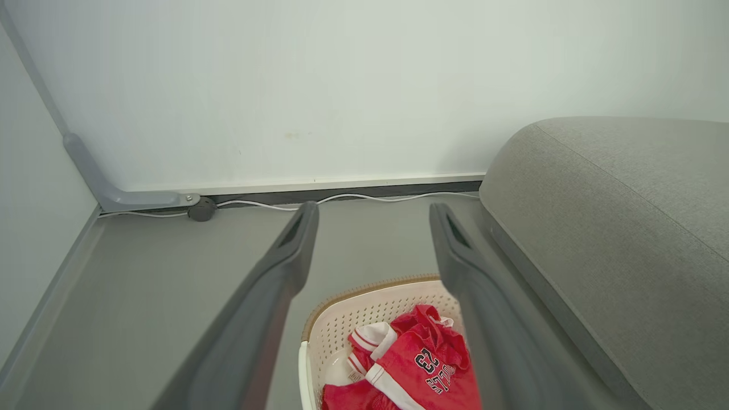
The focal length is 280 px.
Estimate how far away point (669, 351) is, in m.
0.309
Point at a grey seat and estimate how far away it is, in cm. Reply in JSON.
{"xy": [606, 187], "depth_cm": 39.1}
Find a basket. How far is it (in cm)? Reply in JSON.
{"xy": [373, 303], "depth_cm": 40.4}
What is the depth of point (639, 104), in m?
0.760
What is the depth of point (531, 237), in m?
0.497
